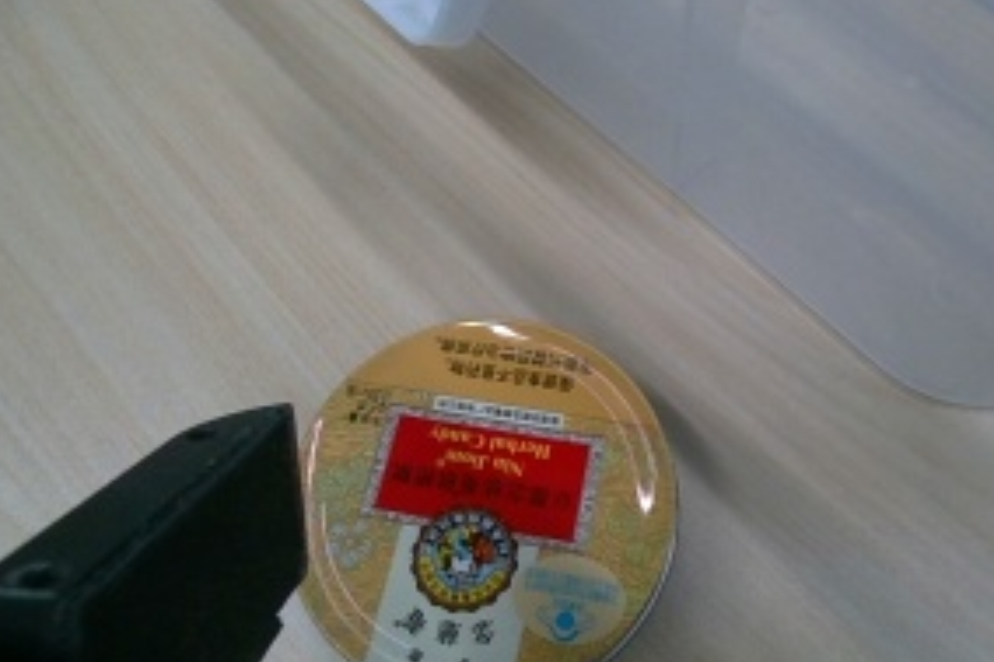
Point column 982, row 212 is 0.0in above the table.
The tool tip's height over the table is 2.0in.
